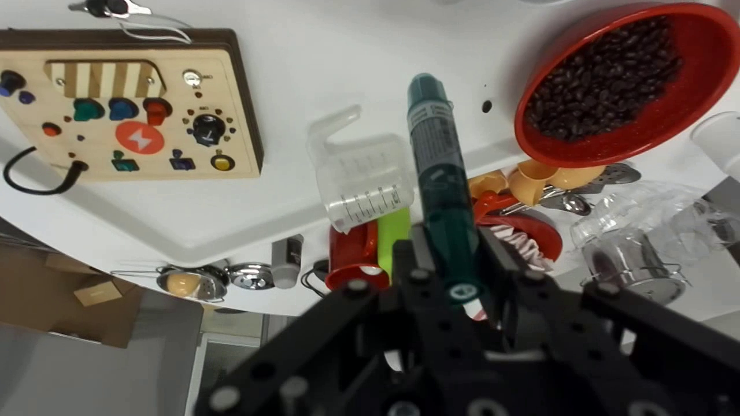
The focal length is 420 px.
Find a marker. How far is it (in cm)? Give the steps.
Pixel: (437, 151)
Edge pixels: (420, 192), (467, 183)
Apparent span = √((467 - 420)² + (192 - 183)²) = 48 px
True span ≈ 1.9 cm
Distance from the camera = focal length · true span / apparent span = 420 · 1.9 / 48 = 16.6 cm
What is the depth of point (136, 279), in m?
0.667
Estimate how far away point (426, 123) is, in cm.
18.8
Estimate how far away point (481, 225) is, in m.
0.584
